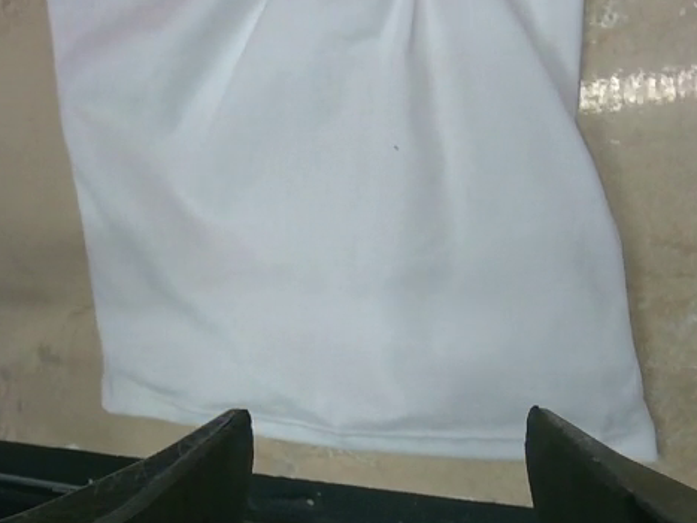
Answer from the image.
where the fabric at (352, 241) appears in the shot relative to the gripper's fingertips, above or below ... above
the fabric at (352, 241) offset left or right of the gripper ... 0.018 m to the left
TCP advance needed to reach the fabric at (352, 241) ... 0.145 m
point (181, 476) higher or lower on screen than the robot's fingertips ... lower
